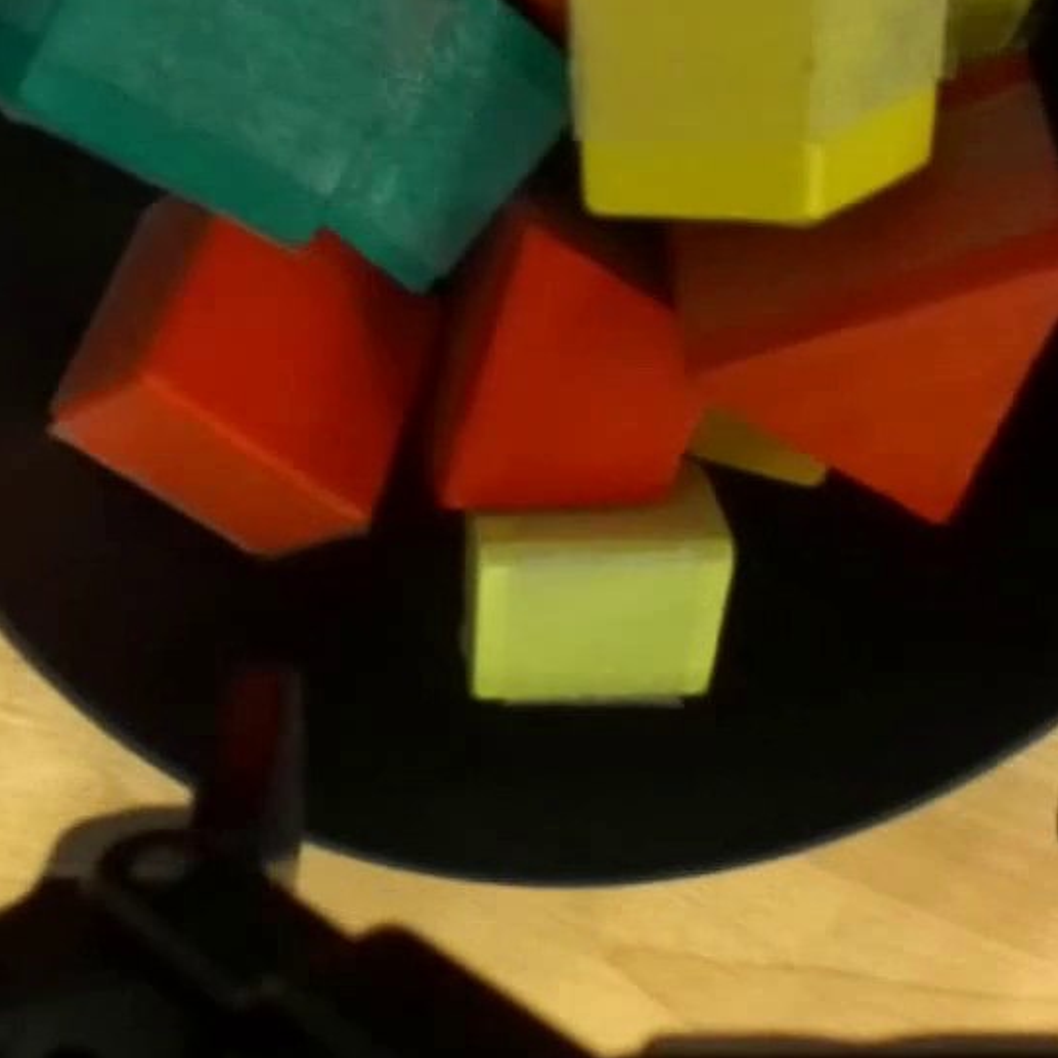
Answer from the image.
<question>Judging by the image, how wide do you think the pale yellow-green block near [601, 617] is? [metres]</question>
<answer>Roughly 0.035 metres.</answer>
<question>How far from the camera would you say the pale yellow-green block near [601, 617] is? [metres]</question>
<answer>Roughly 0.193 metres.</answer>
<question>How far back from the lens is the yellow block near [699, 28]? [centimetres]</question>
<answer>Roughly 14.5 centimetres.</answer>
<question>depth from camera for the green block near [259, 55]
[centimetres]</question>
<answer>Roughly 16.0 centimetres.</answer>
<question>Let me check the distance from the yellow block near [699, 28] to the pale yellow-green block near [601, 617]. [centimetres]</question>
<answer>Roughly 7.7 centimetres.</answer>
